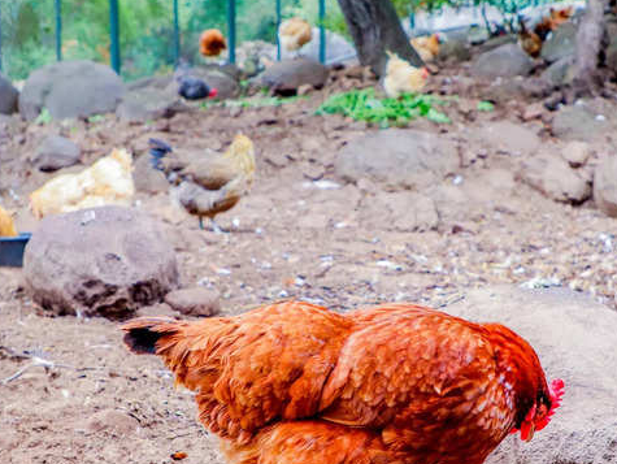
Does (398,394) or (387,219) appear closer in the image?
(398,394)

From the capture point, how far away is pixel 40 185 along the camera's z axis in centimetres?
851

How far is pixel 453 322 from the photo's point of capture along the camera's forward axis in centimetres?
218

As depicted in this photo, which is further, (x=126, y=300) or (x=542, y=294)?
(x=126, y=300)

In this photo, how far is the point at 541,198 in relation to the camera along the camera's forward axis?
24.3ft

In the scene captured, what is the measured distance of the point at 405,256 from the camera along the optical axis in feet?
19.8

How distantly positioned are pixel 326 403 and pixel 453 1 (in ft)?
36.7

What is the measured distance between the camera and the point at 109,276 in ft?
15.0

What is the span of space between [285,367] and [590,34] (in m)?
7.80

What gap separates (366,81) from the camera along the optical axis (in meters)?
10.1

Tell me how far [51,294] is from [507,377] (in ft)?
10.3

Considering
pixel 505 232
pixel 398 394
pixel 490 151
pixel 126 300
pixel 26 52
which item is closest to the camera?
pixel 398 394

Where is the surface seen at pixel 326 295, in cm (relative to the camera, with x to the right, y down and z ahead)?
(11, 39, 511)

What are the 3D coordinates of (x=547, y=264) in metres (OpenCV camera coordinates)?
(1.70, 0.23, 5.79)

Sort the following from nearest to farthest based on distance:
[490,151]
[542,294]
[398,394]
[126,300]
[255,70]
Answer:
[398,394], [542,294], [126,300], [490,151], [255,70]

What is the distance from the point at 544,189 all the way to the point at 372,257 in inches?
89.3

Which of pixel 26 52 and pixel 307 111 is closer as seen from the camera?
pixel 26 52

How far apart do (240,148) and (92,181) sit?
1374mm

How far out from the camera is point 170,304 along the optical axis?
4634 mm

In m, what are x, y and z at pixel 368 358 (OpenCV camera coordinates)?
(0.15, 0.32, 2.08)

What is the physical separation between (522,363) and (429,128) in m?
6.46

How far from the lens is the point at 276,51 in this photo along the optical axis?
12.7m

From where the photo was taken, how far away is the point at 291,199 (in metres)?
7.67
